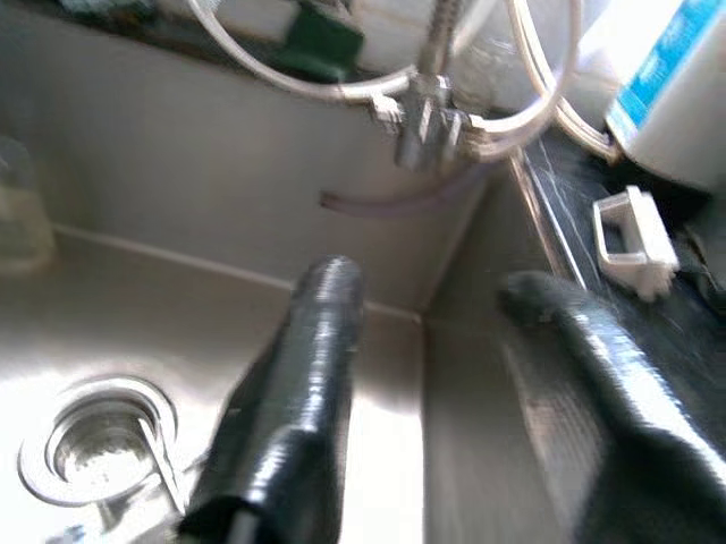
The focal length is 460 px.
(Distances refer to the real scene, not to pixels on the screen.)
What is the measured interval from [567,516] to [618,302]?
0.627ft

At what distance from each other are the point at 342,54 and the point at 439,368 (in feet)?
0.93

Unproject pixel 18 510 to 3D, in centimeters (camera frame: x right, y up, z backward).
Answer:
(-23.9, -16.8, -31.0)

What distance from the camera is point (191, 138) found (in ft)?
1.32

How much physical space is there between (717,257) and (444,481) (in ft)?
0.74

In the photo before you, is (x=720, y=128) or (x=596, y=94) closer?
(x=720, y=128)

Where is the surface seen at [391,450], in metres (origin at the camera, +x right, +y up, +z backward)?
(0.023, -0.160, -0.392)

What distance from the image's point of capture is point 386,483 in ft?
1.21

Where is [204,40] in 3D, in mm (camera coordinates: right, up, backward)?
(-129, 181, -359)

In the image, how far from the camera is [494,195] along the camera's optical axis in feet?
1.20

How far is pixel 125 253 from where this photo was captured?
48.0 cm

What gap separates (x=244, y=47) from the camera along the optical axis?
359 millimetres

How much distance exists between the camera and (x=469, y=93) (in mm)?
391

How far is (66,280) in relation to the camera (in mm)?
440

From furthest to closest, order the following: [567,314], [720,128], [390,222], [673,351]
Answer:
[390,222] > [720,128] > [673,351] > [567,314]

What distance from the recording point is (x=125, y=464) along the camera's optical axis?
347 mm

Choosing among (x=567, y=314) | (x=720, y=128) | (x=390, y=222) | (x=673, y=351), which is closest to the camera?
(x=567, y=314)

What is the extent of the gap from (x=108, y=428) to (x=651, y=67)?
1.632 feet

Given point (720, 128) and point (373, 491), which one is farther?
point (373, 491)

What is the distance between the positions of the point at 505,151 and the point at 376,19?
0.615ft

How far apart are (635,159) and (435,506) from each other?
0.29 metres

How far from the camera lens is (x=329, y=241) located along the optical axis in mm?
458

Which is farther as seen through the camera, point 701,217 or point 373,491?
point 373,491
